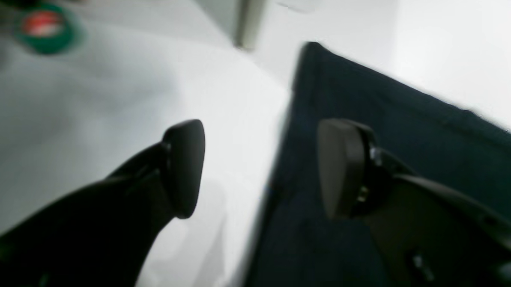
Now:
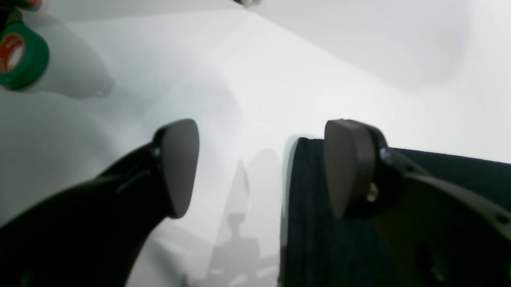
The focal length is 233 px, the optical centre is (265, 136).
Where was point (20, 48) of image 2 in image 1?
[56, 26]
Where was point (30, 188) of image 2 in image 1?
[11, 137]
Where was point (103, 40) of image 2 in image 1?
[131, 41]
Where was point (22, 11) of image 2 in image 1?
[68, 2]
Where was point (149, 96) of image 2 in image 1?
[155, 89]
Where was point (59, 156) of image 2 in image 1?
[53, 116]
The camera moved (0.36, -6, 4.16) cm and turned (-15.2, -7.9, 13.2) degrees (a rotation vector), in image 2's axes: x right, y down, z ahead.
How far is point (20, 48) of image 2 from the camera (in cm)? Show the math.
Match in image 1: (56, 26)
Lens distortion: too large to triangulate
Depth ≈ 23.3 cm
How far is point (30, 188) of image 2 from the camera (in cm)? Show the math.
Match in image 1: (11, 137)
Lens distortion: too large to triangulate
Depth ≈ 22.0 cm
